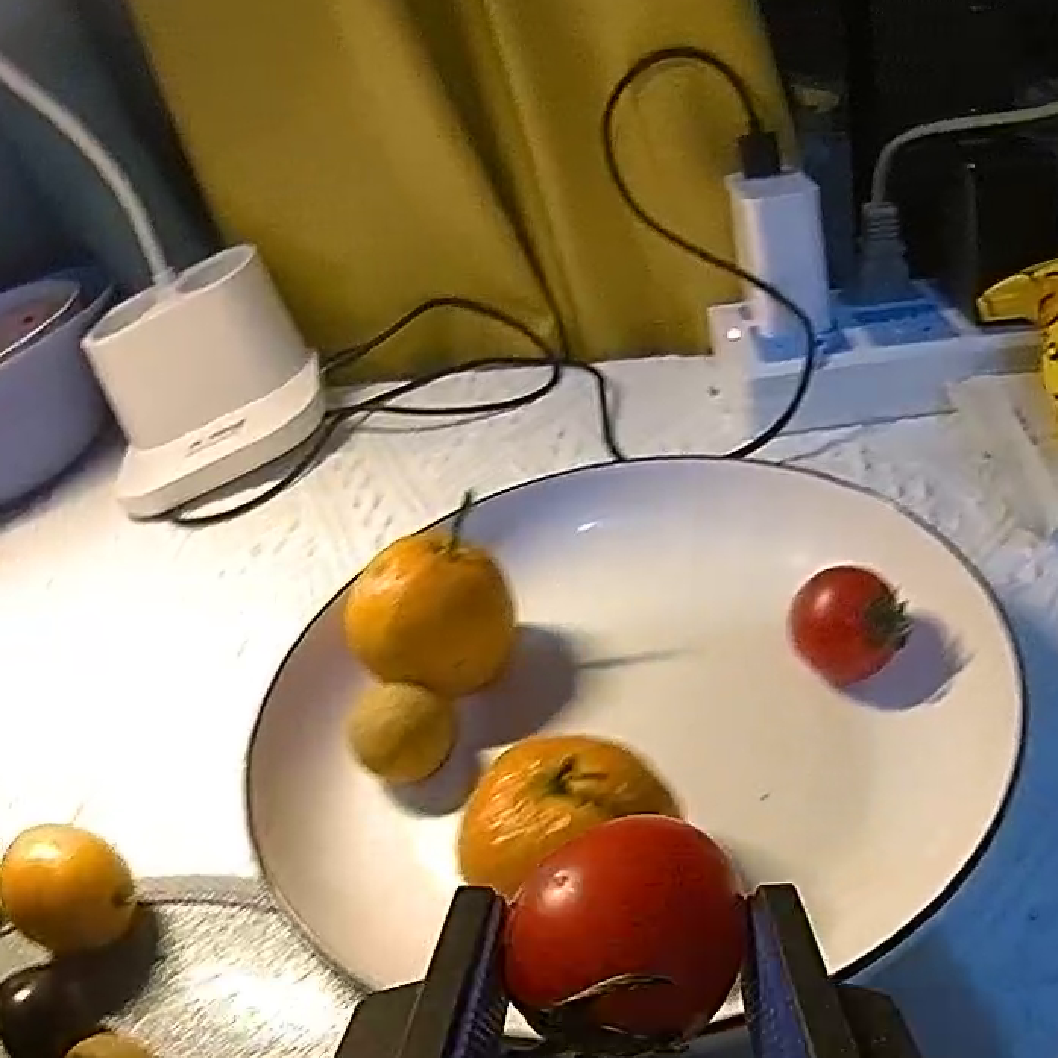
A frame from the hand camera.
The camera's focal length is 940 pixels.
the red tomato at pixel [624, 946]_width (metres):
0.029
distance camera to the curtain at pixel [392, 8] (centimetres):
27.3
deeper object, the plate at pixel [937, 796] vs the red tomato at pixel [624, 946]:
plate
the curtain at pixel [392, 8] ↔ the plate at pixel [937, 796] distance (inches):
12.6
